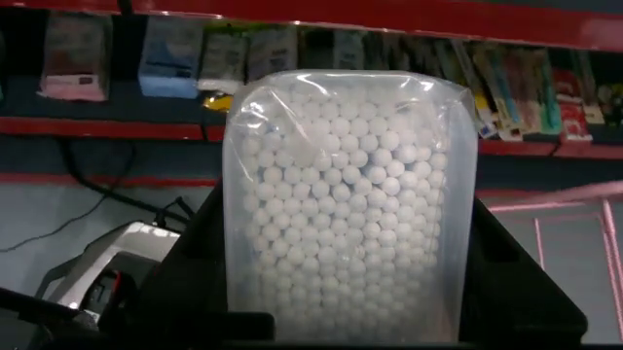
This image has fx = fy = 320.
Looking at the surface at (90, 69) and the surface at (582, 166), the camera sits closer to the surface at (90, 69).
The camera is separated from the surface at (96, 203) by one hundred fifteen centimetres.
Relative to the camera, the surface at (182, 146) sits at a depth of one hundred fourteen centimetres.
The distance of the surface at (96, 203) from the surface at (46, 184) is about nineteen centimetres.
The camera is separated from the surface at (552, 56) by eighty-two centimetres.
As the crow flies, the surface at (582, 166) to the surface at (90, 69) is one hundred sixty-four centimetres.
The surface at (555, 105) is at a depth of seventy-nine centimetres.
